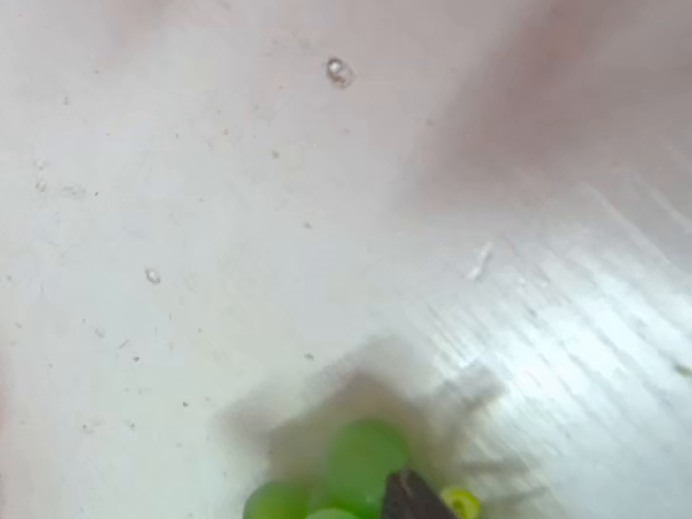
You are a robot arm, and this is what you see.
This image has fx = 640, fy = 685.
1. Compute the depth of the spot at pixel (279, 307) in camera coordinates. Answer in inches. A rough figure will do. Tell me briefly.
Approximately 6 inches.
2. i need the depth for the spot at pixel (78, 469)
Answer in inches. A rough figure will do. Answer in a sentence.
It's 9 inches away.
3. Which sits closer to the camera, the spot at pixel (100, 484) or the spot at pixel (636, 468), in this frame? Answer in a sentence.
The spot at pixel (636, 468) is closer.
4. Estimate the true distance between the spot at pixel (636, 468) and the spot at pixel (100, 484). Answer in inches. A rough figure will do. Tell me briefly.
Close to 6 inches.
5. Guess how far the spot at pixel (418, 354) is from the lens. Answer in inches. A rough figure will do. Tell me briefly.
About 6 inches from the camera.
